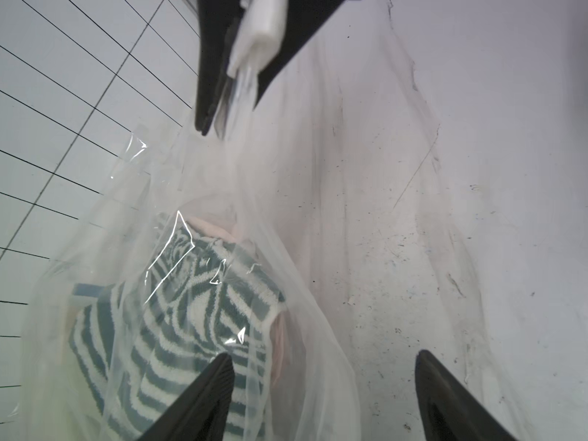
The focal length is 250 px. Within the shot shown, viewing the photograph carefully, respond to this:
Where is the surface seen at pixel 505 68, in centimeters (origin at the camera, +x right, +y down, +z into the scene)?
(20.5, -13.9, 22.4)

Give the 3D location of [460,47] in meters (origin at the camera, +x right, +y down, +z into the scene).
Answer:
(0.183, -0.177, 0.258)

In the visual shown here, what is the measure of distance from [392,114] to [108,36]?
55.9cm

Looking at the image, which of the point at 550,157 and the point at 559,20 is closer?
the point at 550,157

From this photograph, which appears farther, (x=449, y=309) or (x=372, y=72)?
(x=372, y=72)

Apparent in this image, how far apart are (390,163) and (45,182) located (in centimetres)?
57.9

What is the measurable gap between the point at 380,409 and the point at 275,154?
0.293m

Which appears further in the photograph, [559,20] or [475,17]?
[475,17]

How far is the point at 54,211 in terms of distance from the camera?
484 mm

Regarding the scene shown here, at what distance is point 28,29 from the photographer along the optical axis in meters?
0.430

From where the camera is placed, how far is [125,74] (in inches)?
20.75

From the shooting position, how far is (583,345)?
5.49 inches

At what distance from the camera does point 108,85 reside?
51.0 cm

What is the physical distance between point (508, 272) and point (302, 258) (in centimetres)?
17.7

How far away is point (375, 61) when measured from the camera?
31.5 cm

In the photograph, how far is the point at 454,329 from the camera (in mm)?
177

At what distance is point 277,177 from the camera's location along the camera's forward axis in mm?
331

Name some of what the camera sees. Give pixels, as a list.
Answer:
- striped towel [185,304]
- white slider clip [259,34]
